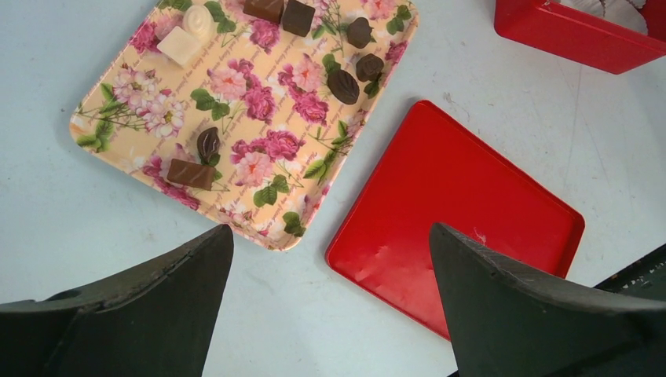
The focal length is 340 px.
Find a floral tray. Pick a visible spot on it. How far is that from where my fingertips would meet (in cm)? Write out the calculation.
Where the fingertips would meet: pixel (329, 229), depth ≈ 14.9 cm
Floral tray: pixel (88, 126), depth ≈ 28.1 cm
Forward = object depth − fingertip depth = 28.1 − 14.9 = 13.2 cm
Right of the fingertips ≈ -20.5 cm
Down from the fingertips ≈ -7.1 cm
Straight-line distance = √(forward² + right² + down²) = √(13.2² + (-20.5)² + (-7.1)²) = 25.4 cm
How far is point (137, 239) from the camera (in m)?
0.285
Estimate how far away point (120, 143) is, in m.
0.288
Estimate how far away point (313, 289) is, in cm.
31.6
